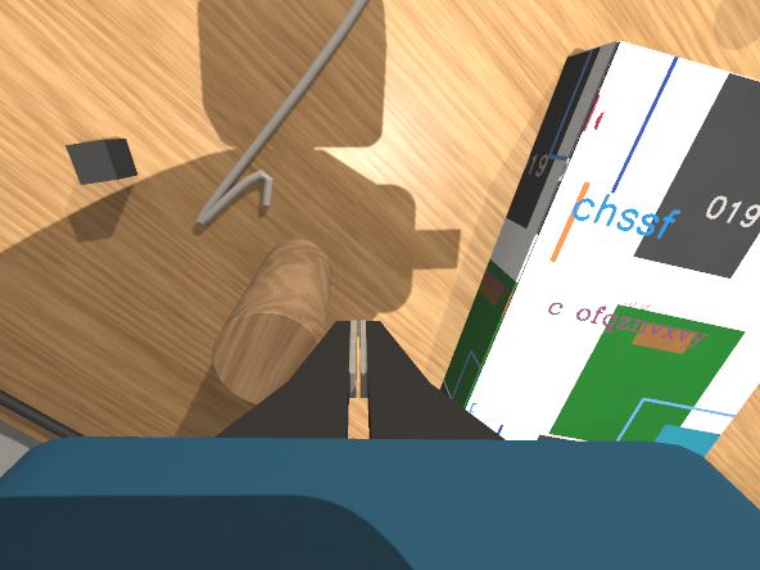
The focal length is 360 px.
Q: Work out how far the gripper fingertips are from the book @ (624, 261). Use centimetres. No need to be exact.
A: Distance is 14 cm.
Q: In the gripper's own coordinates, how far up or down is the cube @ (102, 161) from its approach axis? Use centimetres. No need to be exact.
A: Looks like 4 cm up.
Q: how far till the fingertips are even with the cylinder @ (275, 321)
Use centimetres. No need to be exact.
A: Approximately 1 cm.
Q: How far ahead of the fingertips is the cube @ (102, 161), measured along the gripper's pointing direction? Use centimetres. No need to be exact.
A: Approximately 8 cm.
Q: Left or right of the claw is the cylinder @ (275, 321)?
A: Looks like left.
